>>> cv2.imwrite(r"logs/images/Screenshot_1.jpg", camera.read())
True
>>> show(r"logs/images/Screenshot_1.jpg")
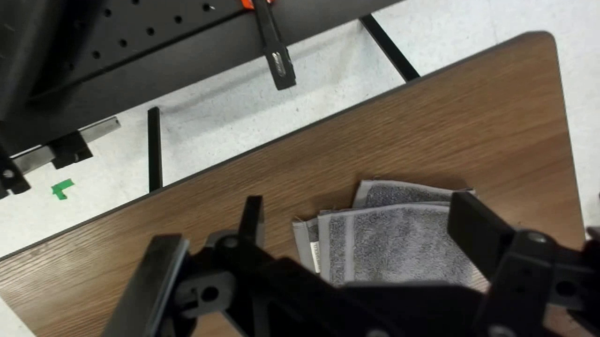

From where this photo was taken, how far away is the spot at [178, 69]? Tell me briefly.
The depth of the spot at [178, 69] is 33.1 centimetres.
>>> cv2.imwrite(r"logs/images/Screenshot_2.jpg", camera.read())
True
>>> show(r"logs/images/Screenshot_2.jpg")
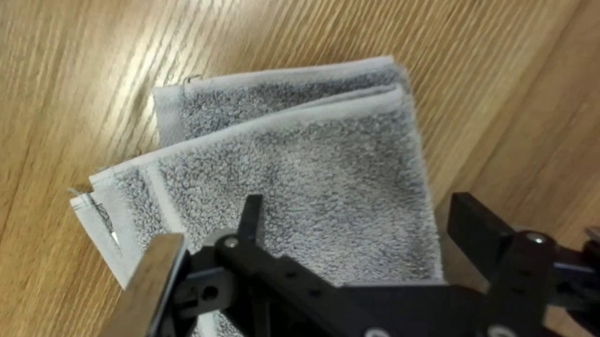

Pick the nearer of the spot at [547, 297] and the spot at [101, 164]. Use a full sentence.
Between the spot at [547, 297] and the spot at [101, 164], the one more in the foreground is the spot at [547, 297].
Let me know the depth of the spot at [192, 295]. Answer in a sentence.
The distance from the camera to the spot at [192, 295] comes out to 10.9 centimetres.
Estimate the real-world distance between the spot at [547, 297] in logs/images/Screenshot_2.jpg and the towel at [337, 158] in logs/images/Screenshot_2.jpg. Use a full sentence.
As the crow flies, the spot at [547, 297] in logs/images/Screenshot_2.jpg to the towel at [337, 158] in logs/images/Screenshot_2.jpg is 11.4 centimetres.
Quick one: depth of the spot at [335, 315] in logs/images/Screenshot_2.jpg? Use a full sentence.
The spot at [335, 315] in logs/images/Screenshot_2.jpg lies at roughly 7.3 centimetres from the camera.
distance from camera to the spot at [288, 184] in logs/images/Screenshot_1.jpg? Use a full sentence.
The estimated depth of the spot at [288, 184] in logs/images/Screenshot_1.jpg from the camera is 37.3 centimetres.
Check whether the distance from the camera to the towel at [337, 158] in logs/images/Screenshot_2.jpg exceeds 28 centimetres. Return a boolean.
false
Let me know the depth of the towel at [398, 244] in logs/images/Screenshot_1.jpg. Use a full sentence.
The estimated depth of the towel at [398, 244] in logs/images/Screenshot_1.jpg from the camera is 38.8 centimetres.
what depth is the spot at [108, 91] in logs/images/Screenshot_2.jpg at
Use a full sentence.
From the look of it, the spot at [108, 91] in logs/images/Screenshot_2.jpg is 18.3 centimetres from the camera.
